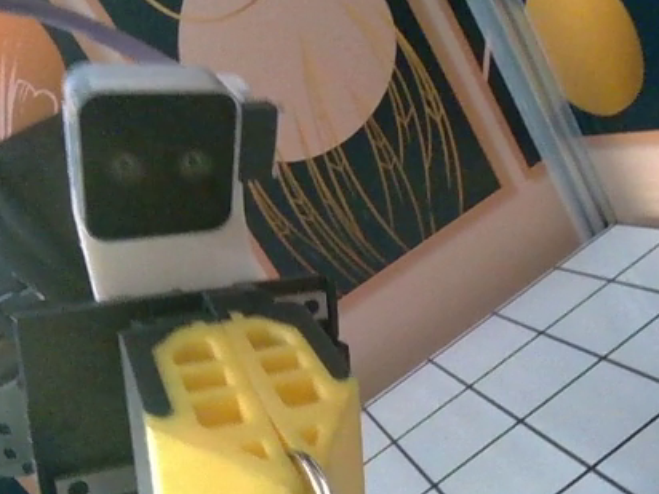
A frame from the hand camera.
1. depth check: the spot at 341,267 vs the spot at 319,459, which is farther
The spot at 341,267
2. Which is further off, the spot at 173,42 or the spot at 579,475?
The spot at 173,42
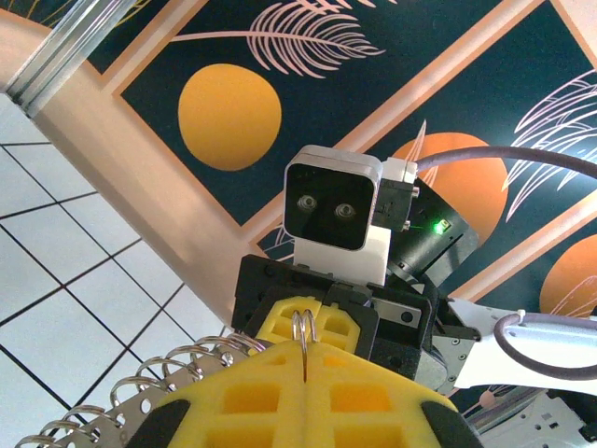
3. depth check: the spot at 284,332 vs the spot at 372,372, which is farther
The spot at 284,332
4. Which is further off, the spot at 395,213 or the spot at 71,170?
The spot at 71,170
